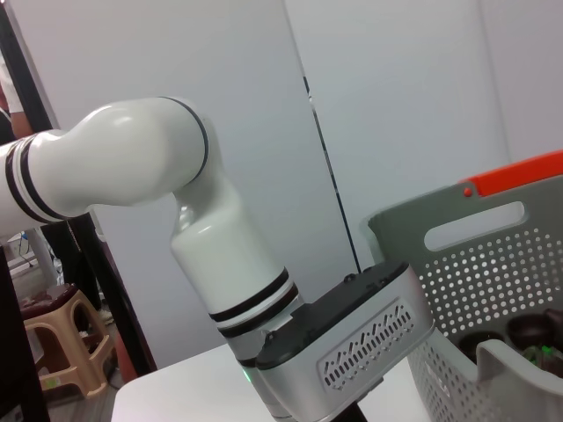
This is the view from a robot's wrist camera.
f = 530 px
Which sits in front relative to the camera, pixel column 52, row 400 or pixel column 324, row 155?
Pixel column 324, row 155.
Would you say pixel column 229, row 67 lies more than 200 cm from where the camera is? Return a boolean.
False
What's the camera depth reading for pixel column 332, row 398? Answer in cm.
About 30 cm.
Looking at this photo, what's the depth of pixel column 311, row 55? Answer in cm.
About 84 cm.
